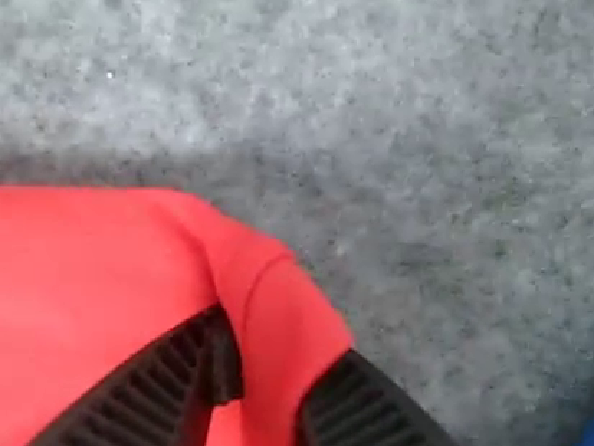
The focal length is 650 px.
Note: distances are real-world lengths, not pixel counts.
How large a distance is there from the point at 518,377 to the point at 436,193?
50 millimetres

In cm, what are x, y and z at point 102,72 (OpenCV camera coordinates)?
(-4.1, -3.1, 13.5)

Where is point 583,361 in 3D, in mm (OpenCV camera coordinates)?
(68, 33, 159)

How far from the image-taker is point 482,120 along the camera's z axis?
14.4 centimetres

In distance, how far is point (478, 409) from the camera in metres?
0.159

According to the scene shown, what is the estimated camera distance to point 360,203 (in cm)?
14.6

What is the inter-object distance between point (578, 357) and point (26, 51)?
142mm

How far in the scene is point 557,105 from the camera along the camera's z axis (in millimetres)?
145

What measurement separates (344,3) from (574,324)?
0.092 m

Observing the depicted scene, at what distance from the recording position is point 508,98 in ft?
0.470

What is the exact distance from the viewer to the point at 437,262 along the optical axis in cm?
15.0

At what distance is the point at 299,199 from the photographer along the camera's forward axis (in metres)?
0.144

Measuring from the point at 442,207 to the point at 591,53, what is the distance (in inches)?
1.80

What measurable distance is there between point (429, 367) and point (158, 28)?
0.321 ft

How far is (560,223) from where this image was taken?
0.495 ft

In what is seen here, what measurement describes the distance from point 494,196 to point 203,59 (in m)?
0.071

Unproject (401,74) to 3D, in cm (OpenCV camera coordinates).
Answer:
(2.3, -3.2, 14.0)

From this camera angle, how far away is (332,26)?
137 millimetres
